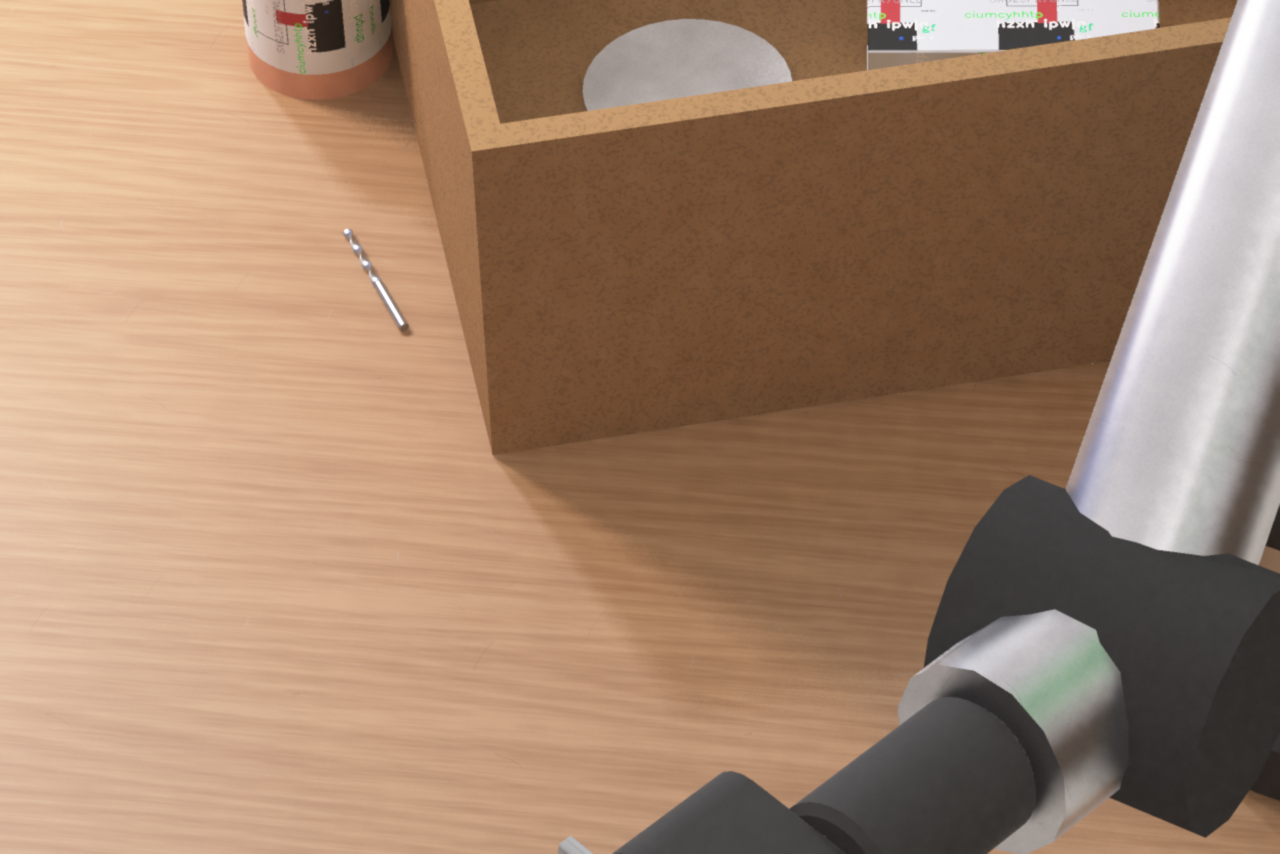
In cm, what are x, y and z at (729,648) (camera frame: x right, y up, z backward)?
(3.6, -8.9, -216.7)

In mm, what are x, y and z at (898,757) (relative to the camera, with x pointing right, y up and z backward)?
(79, -101, -1650)

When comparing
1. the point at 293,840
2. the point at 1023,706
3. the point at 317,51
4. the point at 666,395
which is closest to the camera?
the point at 1023,706

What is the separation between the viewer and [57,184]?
2.378 m

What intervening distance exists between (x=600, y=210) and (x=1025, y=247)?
0.607 ft

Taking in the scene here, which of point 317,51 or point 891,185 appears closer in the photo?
point 891,185

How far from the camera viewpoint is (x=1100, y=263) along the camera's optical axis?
2237 millimetres

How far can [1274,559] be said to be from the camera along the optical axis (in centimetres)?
204.7

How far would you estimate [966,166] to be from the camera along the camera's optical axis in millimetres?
2185

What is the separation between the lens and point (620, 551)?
2.208 metres

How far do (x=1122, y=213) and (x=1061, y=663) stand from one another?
57.2cm

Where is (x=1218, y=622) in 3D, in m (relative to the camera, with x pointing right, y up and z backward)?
(0.181, -0.061, -1.678)

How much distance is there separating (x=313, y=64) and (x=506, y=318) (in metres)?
0.251

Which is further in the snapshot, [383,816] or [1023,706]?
[383,816]

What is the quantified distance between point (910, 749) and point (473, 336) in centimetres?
63.4

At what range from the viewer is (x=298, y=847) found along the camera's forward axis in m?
2.099

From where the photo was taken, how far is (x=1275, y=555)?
80.53 inches

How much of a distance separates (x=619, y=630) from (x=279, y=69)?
0.368 metres

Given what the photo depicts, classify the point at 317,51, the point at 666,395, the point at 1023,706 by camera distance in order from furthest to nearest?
the point at 317,51 → the point at 666,395 → the point at 1023,706

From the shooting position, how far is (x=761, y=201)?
7.142ft

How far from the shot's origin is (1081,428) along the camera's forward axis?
2.251 m

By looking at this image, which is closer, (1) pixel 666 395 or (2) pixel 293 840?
(2) pixel 293 840

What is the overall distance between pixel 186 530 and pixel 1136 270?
41.0 centimetres
